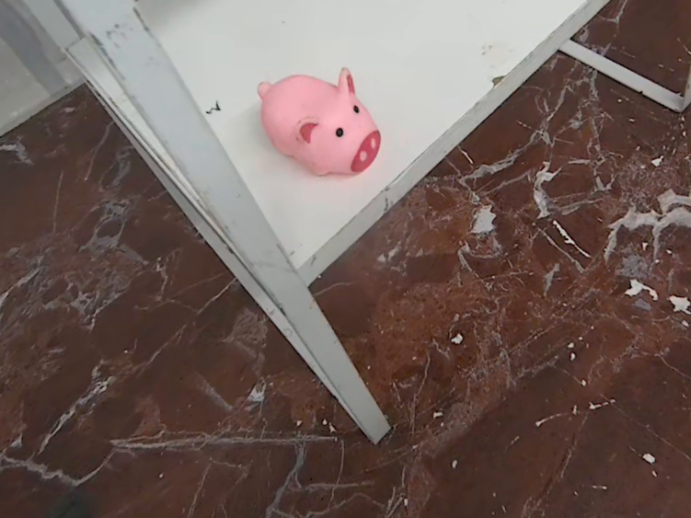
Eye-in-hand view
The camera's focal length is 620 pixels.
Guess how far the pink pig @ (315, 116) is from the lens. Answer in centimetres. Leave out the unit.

22

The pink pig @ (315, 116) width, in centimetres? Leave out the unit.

4

